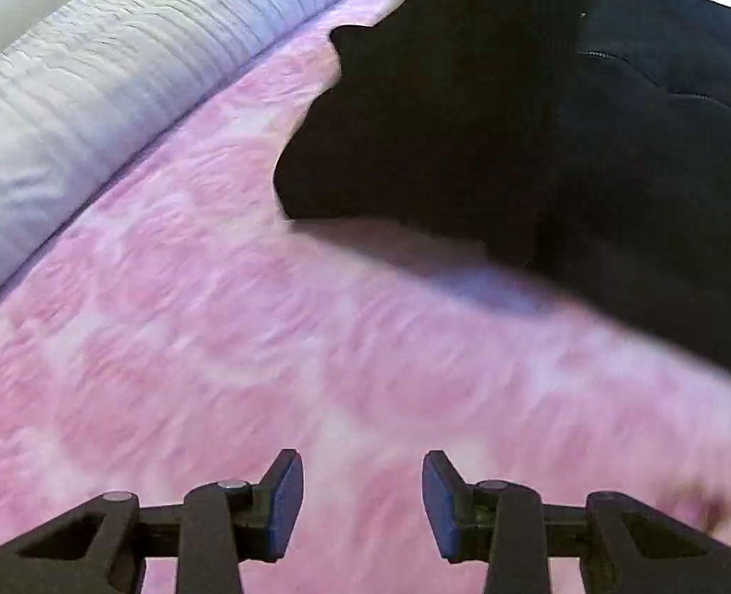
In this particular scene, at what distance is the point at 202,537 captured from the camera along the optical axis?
7.9 cm

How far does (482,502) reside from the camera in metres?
0.100

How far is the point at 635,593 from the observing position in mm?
58

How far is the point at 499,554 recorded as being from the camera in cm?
7.4

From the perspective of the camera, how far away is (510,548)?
0.249 ft

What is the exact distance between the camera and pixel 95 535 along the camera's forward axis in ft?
0.272

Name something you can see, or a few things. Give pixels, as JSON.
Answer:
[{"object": "black garment", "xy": [690, 181]}, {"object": "pink patterned bedspread", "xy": [206, 348]}]

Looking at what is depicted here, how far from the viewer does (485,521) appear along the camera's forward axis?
95 mm

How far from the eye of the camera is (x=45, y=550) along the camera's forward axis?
0.073 m
